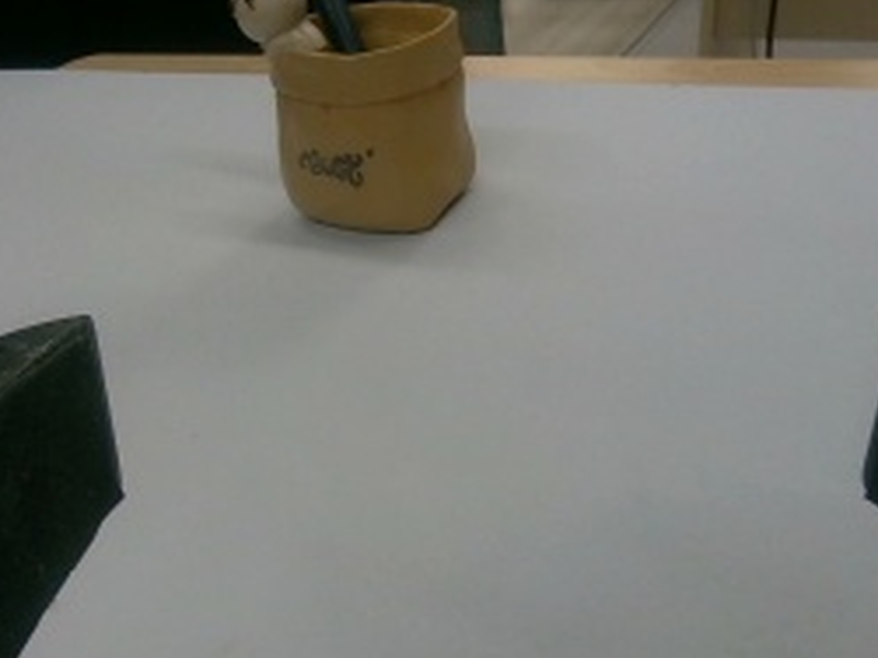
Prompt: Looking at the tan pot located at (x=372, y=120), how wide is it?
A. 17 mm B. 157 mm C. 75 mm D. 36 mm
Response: C

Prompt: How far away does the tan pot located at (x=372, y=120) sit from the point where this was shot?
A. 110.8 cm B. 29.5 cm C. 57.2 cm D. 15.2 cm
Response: B

